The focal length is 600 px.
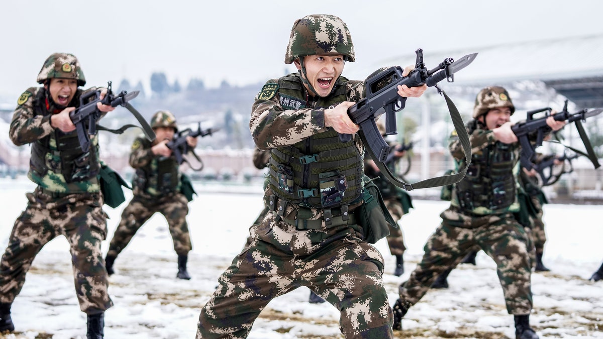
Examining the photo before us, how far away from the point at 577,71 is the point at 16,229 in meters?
17.3

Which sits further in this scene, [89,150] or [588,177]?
[588,177]

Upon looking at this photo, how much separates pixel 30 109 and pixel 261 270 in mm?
2480

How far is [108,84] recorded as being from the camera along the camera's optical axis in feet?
13.9

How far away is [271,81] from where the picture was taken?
3.02 metres

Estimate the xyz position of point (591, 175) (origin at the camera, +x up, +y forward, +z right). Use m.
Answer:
(-0.20, 20.39, 9.77)

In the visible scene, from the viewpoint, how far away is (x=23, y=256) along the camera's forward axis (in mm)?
4273

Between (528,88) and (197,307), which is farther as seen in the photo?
(528,88)

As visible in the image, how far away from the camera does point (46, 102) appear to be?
4504mm

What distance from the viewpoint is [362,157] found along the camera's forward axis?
3.17 m

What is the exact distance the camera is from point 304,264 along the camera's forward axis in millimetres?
2924

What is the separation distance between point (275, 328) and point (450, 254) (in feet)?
4.77

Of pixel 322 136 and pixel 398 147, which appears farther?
pixel 398 147

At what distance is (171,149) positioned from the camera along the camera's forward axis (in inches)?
267

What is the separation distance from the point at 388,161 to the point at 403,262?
1.27 m

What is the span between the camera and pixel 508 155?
4.73 m

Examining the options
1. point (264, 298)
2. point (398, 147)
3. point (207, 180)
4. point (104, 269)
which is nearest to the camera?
point (264, 298)

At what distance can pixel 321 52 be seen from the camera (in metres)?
2.88

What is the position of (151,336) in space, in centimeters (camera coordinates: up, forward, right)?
(-123, 445, -110)

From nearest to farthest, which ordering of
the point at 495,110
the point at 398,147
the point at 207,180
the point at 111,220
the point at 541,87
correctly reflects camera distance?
the point at 495,110
the point at 398,147
the point at 111,220
the point at 541,87
the point at 207,180

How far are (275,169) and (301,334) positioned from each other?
6.34 ft

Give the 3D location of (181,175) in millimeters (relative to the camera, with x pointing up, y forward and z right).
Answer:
(-64, 7004, -1388)

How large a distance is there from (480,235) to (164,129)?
3982 mm
